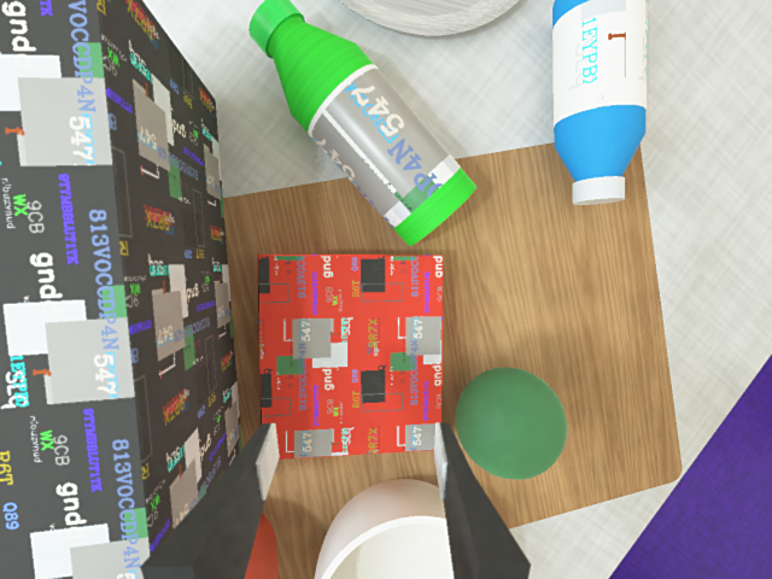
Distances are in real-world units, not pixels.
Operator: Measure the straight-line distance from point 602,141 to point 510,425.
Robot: 17.5 cm
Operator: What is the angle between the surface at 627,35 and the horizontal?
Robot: 1 deg
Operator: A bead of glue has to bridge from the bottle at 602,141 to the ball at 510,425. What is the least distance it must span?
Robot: 11.4 cm
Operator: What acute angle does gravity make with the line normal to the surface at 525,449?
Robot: 10 deg
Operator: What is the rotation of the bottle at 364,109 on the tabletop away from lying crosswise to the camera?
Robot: 47 deg
